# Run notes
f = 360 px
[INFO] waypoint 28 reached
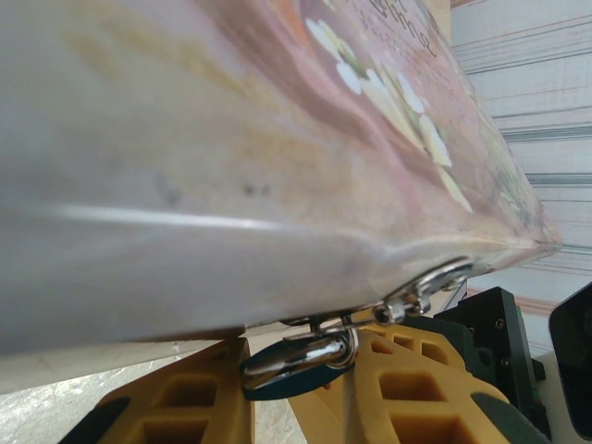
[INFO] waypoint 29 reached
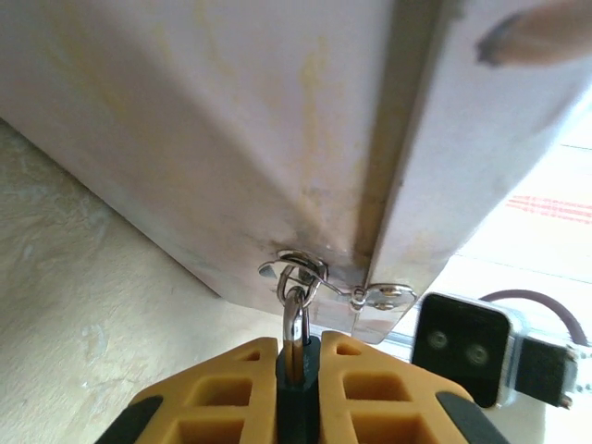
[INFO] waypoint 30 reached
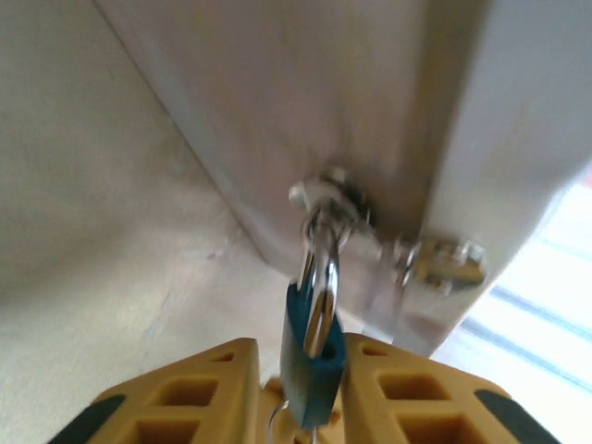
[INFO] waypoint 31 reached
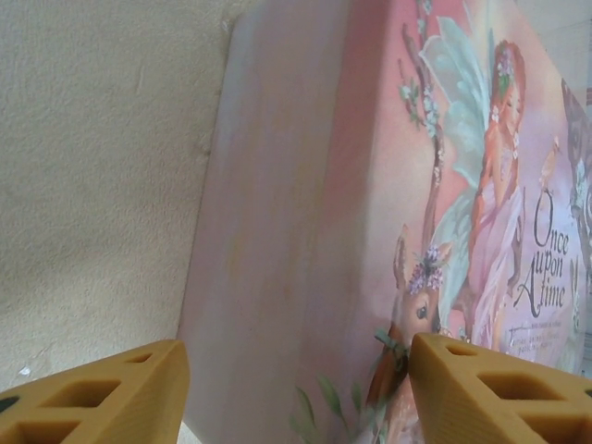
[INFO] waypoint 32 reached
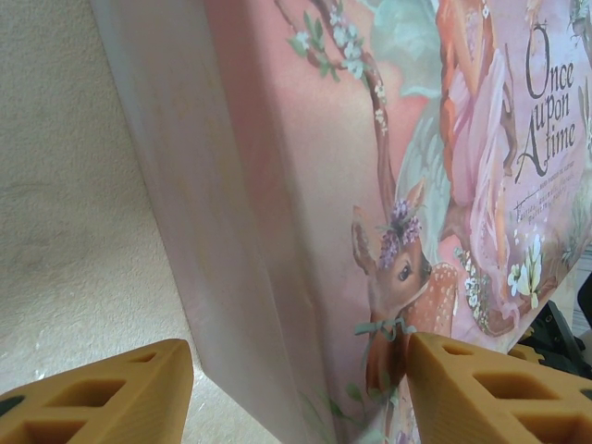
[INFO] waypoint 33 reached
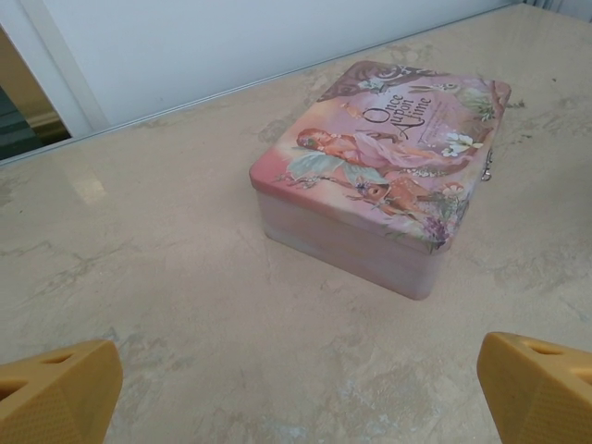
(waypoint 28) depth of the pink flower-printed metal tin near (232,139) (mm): 41
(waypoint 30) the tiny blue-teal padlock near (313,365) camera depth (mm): 74
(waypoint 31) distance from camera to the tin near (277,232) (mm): 102
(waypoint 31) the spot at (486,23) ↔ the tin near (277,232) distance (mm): 95
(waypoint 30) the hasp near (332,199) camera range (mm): 80
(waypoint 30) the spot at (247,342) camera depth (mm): 86
